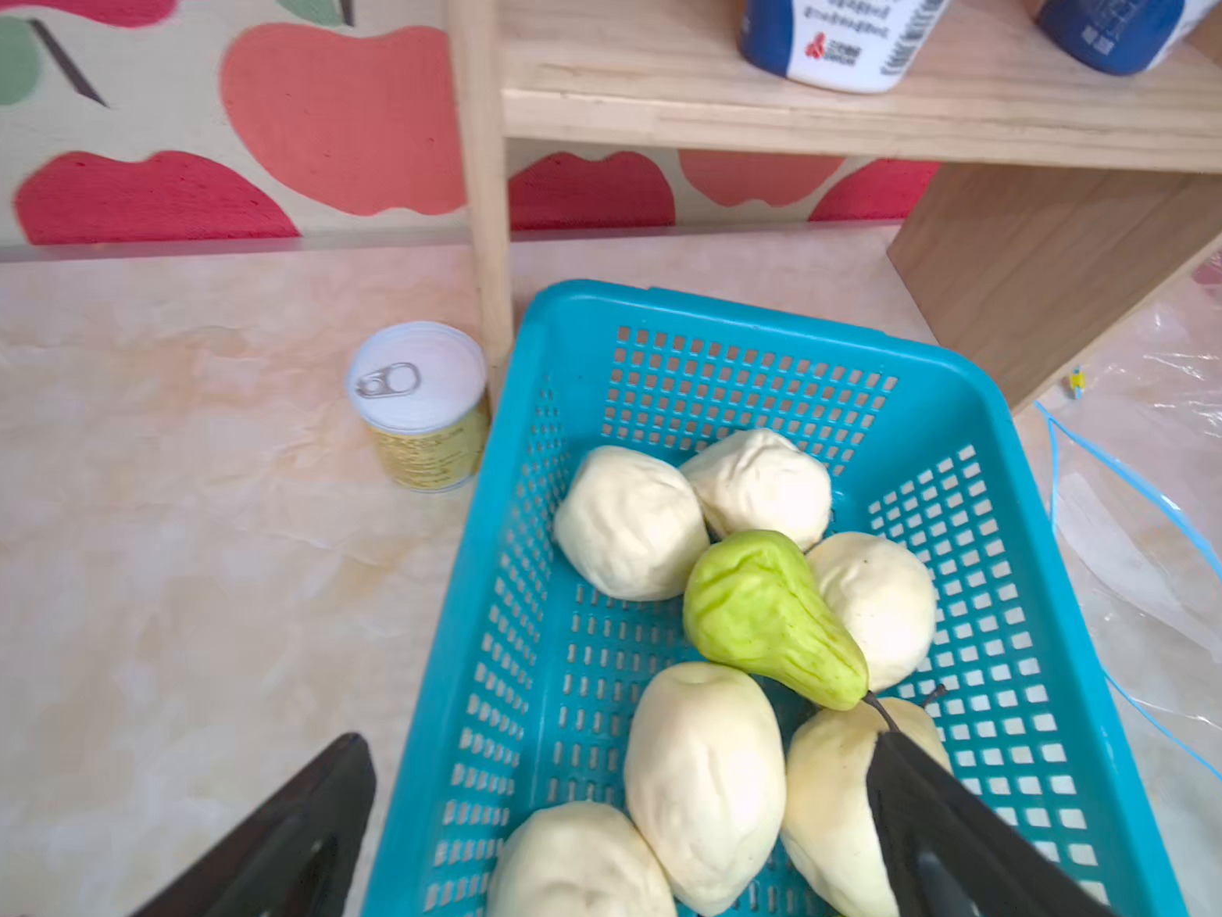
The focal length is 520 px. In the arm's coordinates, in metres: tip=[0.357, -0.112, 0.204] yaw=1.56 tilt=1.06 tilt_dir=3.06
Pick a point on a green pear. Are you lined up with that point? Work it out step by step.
Green pear: pixel (757, 617)
Spot straight below the gripper: (577, 798)
Gap right in the picture ≈ 0.073 m
Gap up in the picture ≈ 0.063 m
Picture right, in the arm's axes = (cos(yaw), sin(yaw)) = (cos(1.56), sin(1.56)) = (0.011, 1.000)
Picture up, in the arm's axes = (-sin(yaw), cos(yaw)) = (-1.000, 0.011)
Move = gap right × picture right + gap up × picture up = 0.073 × (0.011, 1.000) + 0.063 × (-1.000, 0.011) = (-0.062, 0.074) m
Target = tip + move = (0.357, -0.112) + (-0.062, 0.074) = (0.295, -0.038) m
Distance to move = √((-0.062)² + 0.074²) = 0.097 m
Lined up (within 0.02 m)? 0.097 ≥ 0.02, so no
